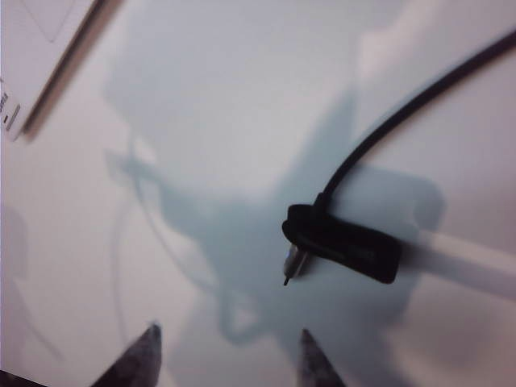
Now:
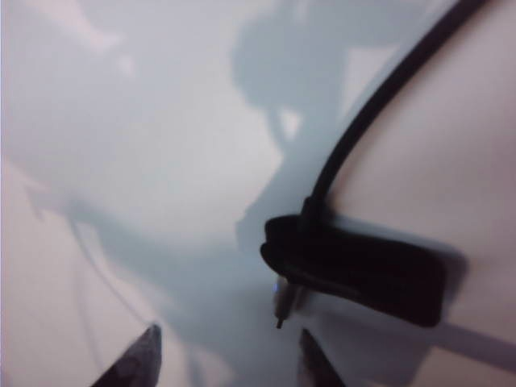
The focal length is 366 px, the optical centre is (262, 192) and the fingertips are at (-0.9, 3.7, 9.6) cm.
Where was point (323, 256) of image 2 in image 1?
[327, 233]
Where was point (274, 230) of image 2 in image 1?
[293, 212]
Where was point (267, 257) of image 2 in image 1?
[285, 231]
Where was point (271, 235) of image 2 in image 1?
[290, 216]
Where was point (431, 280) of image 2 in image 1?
[394, 254]
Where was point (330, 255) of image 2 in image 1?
[332, 233]
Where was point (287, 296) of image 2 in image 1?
[295, 259]
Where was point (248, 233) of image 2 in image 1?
[274, 212]
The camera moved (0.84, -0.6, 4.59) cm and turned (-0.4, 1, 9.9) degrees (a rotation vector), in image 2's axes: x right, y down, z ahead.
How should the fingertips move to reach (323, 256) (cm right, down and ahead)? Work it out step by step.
In image 1: (327, 233)
Lens distortion: small
With the camera's turn undone = (327, 233) rotated by (0.4, -1, -9.9) degrees = (326, 219)
Shift in y = 219 - 256 = -37 px
Pixels from centre = 219 - 192 = 27 px
Depth = (focal length · move down - pixels from centre · move ahead) / shift = (366 · (-0.6) - 27 · 4.59) / (-37) = (-219.6 - 123.93) / (-37) = -343.53 / (-37) = 9.3 cm
Right of the camera = (x - centre x) · depth / focal length = (323 - 262) · 9.3 / 366 = 1.6 cm
Down from the camera = (y - centre y) · depth / focal length = (256 - 192) · 9.3 / 366 = 1.6 cm
From the fingertips = (right, down, depth) - fingertips = (1.6, 1.6, 9.3) - (-0.9, 3.7, 9.6) = (2.5, -2.1, -0.3) cm
Between the fingers? no
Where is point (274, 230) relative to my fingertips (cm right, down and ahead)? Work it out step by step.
In image 1: (293, 212)
Lens distortion: small
With the camera's turn undone = (293, 212) rotated by (0.4, -1, -9.9) degrees = (289, 204)
Shift in y = 204 - 230 = -26 px
Pixels from centre = 204 - 192 = 12 px
Depth = (focal length · move down - pixels from centre · move ahead) / shift = (366 · (-0.6) - 12 · 4.59) / (-26) = (-219.6 - 55.08) / (-26) = -274.68 / (-26) = 10.6 cm
Right of the camera = (x - centre x) · depth / focal length = (274 - 262) · 10.6 / 366 = 0.3 cm
Down from the camera = (y - centre y) · depth / focal length = (230 - 192) · 10.6 / 366 = 1.1 cm
From the fingertips = (right, down, depth) - fingertips = (0.3, 1.1, 10.6) - (-0.9, 3.7, 9.6) = (1.2, -2.6, 1.0) cm
Between the fingers? no
